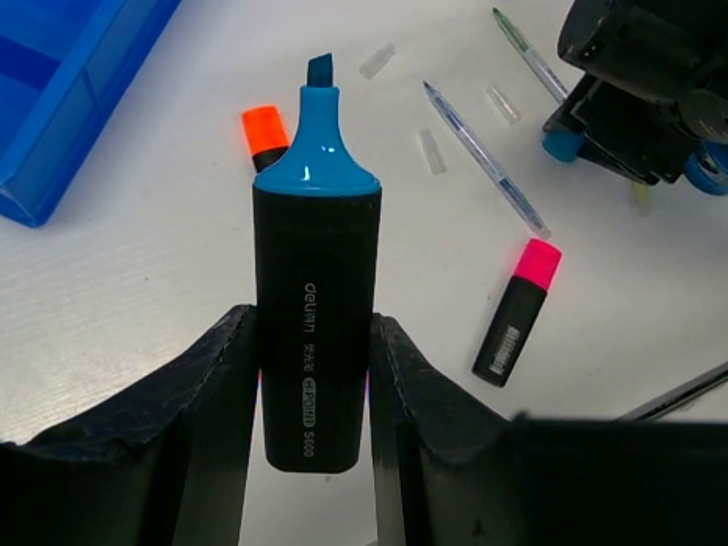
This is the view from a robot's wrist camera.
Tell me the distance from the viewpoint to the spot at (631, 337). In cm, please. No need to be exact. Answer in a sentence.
The estimated depth of the spot at (631, 337) from the camera is 45 cm.

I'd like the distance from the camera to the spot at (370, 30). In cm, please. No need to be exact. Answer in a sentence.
In camera coordinates, the spot at (370, 30) has a depth of 46 cm.

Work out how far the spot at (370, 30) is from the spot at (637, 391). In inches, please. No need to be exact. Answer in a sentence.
Taking depth into account, the spot at (370, 30) and the spot at (637, 391) are 13 in apart.

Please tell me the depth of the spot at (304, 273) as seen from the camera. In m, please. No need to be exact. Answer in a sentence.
Looking through the camera, the spot at (304, 273) is about 0.13 m away.

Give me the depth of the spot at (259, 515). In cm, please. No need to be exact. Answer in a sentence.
Measured from the camera, the spot at (259, 515) is 36 cm away.

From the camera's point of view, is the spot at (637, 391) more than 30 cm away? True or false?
true

